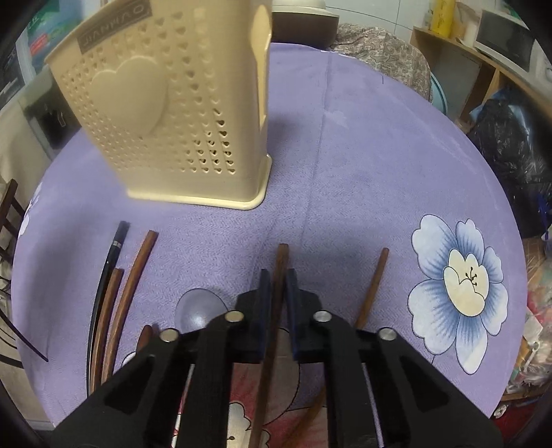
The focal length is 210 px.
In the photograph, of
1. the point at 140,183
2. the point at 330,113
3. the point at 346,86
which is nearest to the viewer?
the point at 140,183

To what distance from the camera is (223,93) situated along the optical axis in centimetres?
7.8

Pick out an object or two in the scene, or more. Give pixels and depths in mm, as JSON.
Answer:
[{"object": "brown chopstick", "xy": [280, 262], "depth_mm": 134}, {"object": "grey spoon", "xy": [198, 307], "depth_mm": 110}]

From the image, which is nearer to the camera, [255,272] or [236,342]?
[236,342]

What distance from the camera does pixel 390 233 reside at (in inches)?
5.69

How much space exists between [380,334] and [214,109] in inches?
4.67

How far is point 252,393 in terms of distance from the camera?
0.09 meters

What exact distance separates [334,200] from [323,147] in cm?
6.3

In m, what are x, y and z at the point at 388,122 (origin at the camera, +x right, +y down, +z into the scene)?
(0.144, -0.128, 0.223)

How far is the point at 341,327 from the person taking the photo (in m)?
0.07

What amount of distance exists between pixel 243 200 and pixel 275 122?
0.11 m

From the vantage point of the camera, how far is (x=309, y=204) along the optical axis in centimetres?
15.8

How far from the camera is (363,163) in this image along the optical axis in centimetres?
18.1

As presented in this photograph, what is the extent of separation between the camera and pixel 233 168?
0.401 feet

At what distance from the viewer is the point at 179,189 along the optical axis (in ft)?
0.49

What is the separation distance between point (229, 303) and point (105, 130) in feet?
0.46

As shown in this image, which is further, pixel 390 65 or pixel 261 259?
pixel 390 65

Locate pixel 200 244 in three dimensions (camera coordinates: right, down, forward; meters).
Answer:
(-0.053, 0.016, 0.141)
